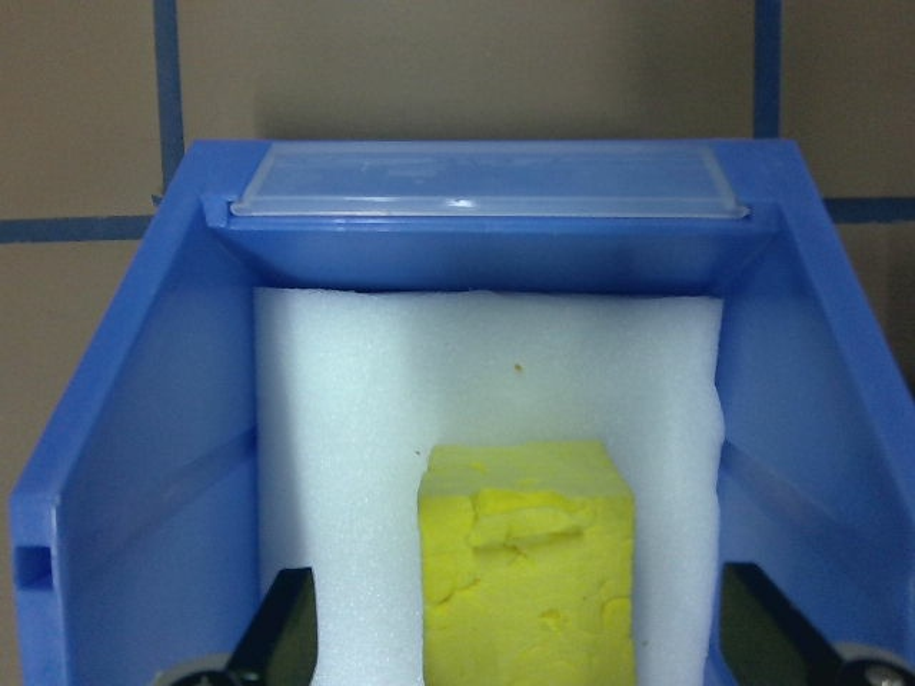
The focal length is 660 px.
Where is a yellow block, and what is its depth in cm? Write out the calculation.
Position in the image: (525, 525)
Edges: (422, 563), (632, 563)
Apparent span = 632 - 422 = 210 px
Physical span ~ 5.8 cm
Depth = focal length * physical span / apparent span = 660 * 5.8 / 210 = 18.2 cm
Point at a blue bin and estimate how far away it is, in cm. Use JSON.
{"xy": [135, 500], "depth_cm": 17.2}
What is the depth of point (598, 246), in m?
0.205
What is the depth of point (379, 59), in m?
0.261
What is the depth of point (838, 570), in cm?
16.7
